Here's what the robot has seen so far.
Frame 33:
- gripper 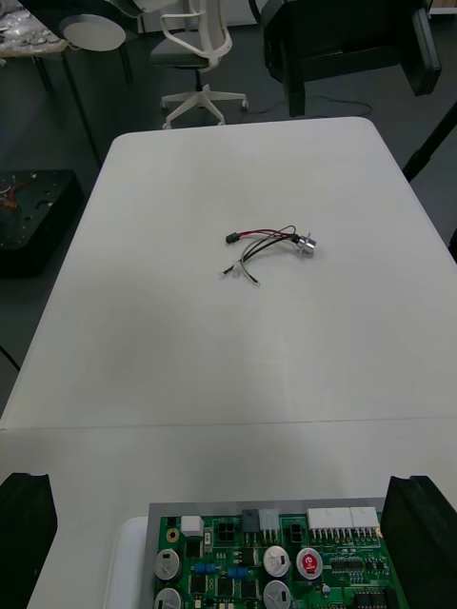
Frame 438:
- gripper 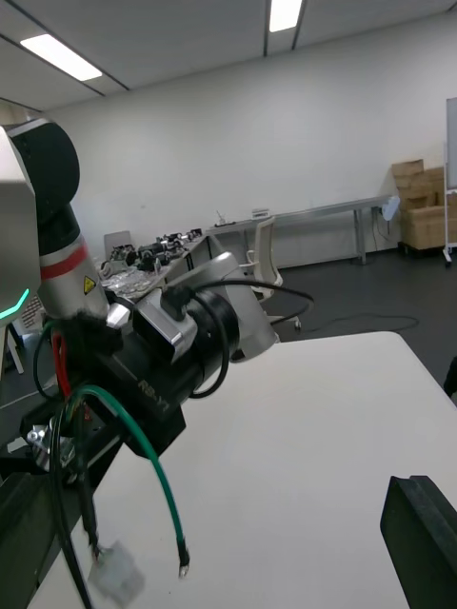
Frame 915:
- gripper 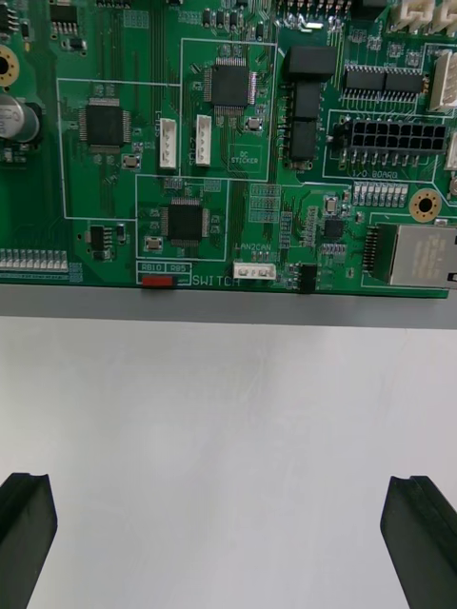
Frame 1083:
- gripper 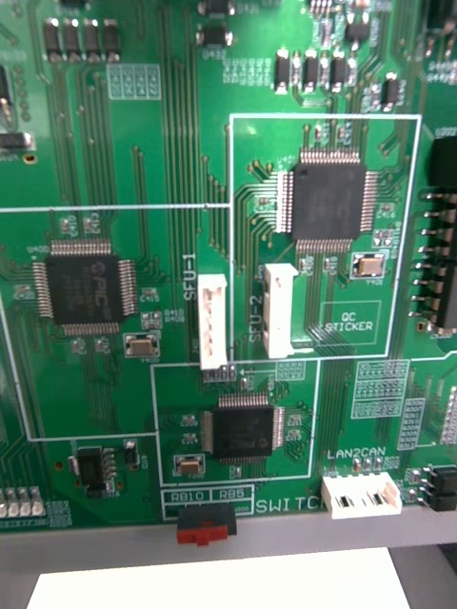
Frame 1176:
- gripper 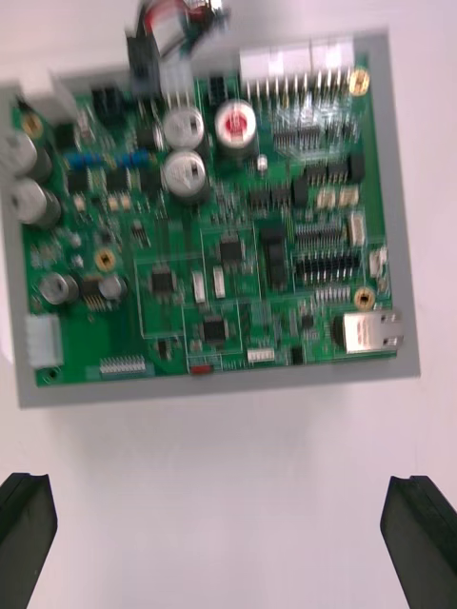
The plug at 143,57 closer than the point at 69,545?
Yes

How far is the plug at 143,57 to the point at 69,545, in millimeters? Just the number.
386

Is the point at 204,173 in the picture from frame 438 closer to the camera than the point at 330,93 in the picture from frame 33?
No

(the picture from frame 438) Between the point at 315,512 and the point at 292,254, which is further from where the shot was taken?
point at 292,254

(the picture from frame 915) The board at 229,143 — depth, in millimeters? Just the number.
104

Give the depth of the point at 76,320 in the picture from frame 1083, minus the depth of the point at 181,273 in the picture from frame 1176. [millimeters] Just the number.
-124

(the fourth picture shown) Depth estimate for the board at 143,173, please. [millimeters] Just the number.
48

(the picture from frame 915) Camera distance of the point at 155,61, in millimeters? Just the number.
98

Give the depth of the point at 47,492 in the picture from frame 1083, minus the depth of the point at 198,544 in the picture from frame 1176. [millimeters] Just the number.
-265

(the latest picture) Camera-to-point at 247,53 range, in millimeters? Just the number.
167

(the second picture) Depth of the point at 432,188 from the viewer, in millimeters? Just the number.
4348

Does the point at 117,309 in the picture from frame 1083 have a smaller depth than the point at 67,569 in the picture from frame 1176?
Yes

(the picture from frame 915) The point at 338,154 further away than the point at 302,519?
No

